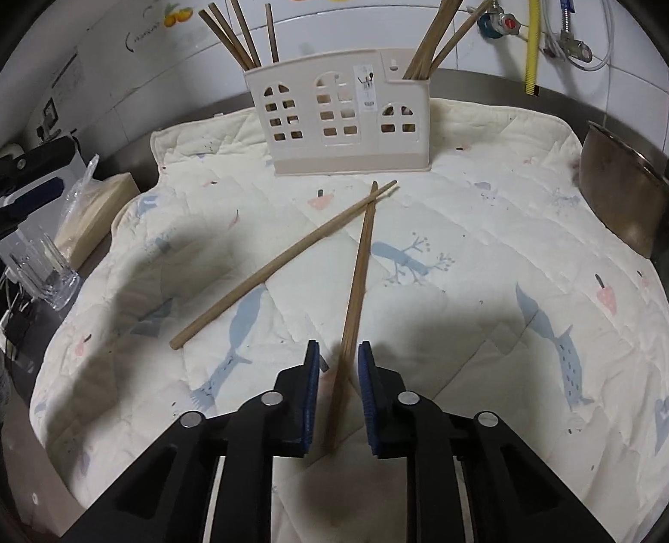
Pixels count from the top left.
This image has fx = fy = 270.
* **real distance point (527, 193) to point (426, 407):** 10.6 in
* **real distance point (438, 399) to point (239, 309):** 5.4 in
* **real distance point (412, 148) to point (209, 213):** 9.6 in
